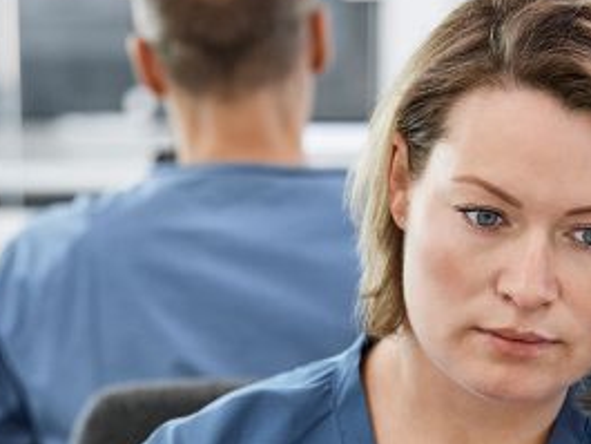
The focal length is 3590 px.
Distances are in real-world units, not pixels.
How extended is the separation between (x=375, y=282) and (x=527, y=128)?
299mm

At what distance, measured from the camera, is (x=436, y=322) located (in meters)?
2.12

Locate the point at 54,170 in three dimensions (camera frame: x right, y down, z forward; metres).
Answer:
(-0.51, -0.11, 7.69)

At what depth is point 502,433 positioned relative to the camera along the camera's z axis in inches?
88.8

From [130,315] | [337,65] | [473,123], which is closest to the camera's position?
[473,123]

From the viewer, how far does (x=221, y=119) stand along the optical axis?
3588 millimetres

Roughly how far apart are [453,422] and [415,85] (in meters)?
0.21

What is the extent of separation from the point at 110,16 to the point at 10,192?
3.96 feet

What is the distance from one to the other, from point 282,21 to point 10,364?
481 mm

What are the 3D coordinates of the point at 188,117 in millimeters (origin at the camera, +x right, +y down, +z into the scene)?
(-108, -106, 3627)

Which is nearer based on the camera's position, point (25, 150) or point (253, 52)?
point (253, 52)

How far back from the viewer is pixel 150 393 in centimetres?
283

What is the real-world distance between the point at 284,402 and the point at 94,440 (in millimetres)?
616

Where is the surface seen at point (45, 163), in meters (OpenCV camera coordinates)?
(-0.56, -0.13, 8.08)

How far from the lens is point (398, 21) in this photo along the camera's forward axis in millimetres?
6450

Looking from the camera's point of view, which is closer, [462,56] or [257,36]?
[462,56]

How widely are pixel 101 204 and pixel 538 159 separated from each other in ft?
4.49

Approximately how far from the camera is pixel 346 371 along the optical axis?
2281mm

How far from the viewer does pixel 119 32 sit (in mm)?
8090

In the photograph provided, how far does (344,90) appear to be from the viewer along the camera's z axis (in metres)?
7.34

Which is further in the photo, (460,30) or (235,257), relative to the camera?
(235,257)

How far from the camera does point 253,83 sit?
11.8 ft

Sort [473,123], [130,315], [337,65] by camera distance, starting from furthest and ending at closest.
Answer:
[337,65] > [130,315] > [473,123]
